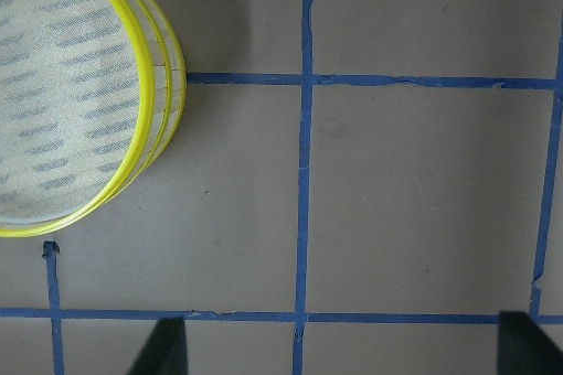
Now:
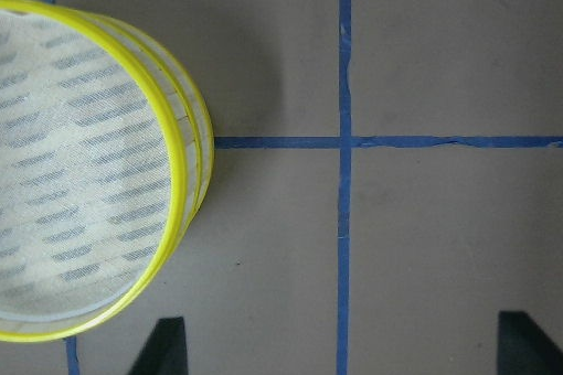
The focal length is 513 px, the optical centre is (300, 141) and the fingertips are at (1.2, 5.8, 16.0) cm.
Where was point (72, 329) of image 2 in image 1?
[47, 226]
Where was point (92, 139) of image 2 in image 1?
[71, 59]
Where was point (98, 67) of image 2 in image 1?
out of view
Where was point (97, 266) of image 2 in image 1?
[74, 176]
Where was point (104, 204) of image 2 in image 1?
[81, 120]
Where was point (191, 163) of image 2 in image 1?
[158, 83]
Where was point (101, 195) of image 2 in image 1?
[78, 111]
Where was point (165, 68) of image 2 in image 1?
[139, 0]
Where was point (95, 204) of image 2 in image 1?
[73, 120]
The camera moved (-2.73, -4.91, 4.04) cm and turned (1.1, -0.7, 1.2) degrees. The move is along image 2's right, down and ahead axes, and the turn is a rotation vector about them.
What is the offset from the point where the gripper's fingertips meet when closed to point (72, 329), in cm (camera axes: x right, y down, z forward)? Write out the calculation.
Same point in image 1: (47, 226)
Lens distortion: small
With the camera's turn undone = (47, 226) rotated by (-1.1, 0.7, -1.2) degrees = (56, 241)
Shift in y = 241 - 329 = -88 px
Pixels from centre = 241 - 141 = 100 px
Depth = (focal length * move down - pixels from centre * move ahead) / shift = (513 * (-4.91) - 100 * 4.04) / (-88) = (-2518.83 - 404) / (-88) = -2922.83 / (-88) = 33.2 cm
Right of the camera = (x - centre x) * depth / focal length = (72 - 300) * 33.2 / 513 = -14.8 cm
Down from the camera = (y - centre y) * depth / focal length = (329 - 141) * 33.2 / 513 = 12.2 cm
Offset = (right, down, depth) - fingertips = (-14.8, 12.2, 33.2) - (1.2, 5.8, 16.0) = (-16.0, 6.4, 17.2) cm
Would closing now pinch that exact spot? no
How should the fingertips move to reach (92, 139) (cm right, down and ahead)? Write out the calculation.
Same point in image 1: (71, 59)
Lens distortion: small
With the camera's turn undone = (71, 59) rotated by (-1.1, 0.7, -1.2) degrees = (78, 74)
Shift in y = 74 - 139 = -65 px
Pixels from centre = 74 - 141 = -67 px
Depth = (focal length * move down - pixels from centre * move ahead) / shift = (513 * (-4.91) - (-67) * 4.04) / (-65) = (-2518.83 - (-270.68)) / (-65) = -2248.15 / (-65) = 34.6 cm
Right of the camera = (x - centre x) * depth / focal length = (92 - 300) * 34.6 / 513 = -14.0 cm
Down from the camera = (y - centre y) * depth / focal length = (139 - 141) * 34.6 / 513 = -0.1 cm
Offset = (right, down, depth) - fingertips = (-14.0, -0.1, 34.6) - (1.2, 5.8, 16.0) = (-15.2, -5.9, 18.6) cm
Would closing now pinch that exact spot? no
